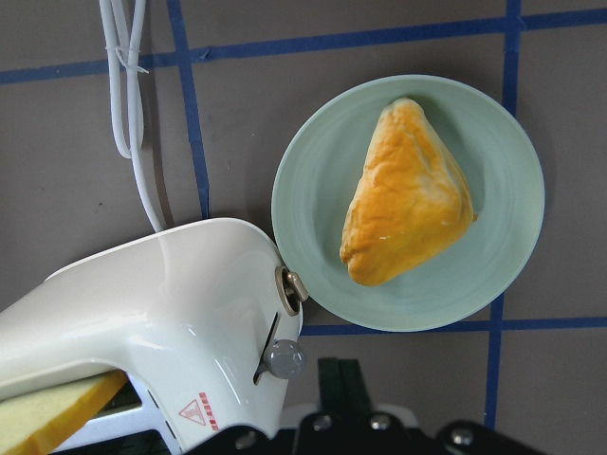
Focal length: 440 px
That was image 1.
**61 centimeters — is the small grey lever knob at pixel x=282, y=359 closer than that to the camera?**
yes

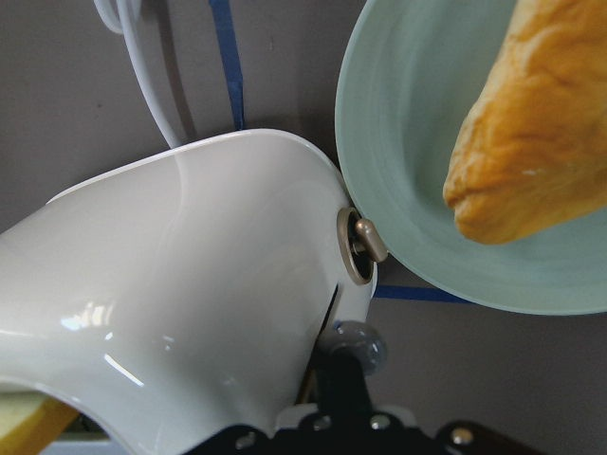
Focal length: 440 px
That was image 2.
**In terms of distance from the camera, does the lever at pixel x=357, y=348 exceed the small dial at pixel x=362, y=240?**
no

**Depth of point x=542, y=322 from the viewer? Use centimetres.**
26.5

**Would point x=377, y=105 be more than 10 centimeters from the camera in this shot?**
yes

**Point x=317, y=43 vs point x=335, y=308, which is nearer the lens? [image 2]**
point x=335, y=308

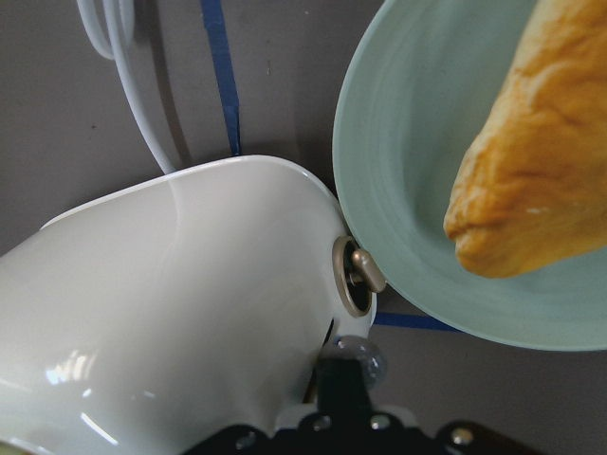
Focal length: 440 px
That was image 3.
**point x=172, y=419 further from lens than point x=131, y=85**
no

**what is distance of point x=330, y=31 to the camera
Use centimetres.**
20.1

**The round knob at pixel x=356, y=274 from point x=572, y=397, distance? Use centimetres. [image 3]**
17.4

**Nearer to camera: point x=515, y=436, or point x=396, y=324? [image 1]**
point x=396, y=324

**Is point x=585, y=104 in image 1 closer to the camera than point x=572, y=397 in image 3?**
no

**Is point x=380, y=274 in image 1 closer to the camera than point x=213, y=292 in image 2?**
no

